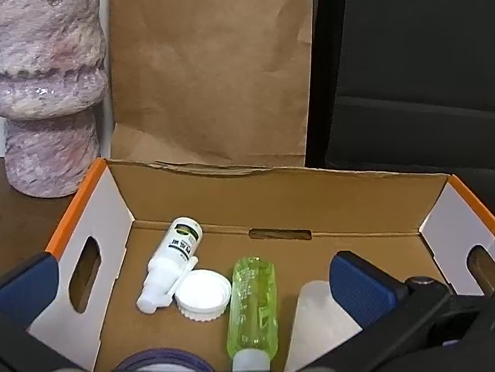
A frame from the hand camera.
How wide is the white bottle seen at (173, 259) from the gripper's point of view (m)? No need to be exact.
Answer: 0.03m
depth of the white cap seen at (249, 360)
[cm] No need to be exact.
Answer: 22cm
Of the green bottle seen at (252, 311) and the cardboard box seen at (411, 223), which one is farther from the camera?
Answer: the cardboard box
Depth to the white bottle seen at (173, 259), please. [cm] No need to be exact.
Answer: 31cm
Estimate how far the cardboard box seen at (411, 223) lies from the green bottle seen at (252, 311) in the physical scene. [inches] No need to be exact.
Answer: 8in
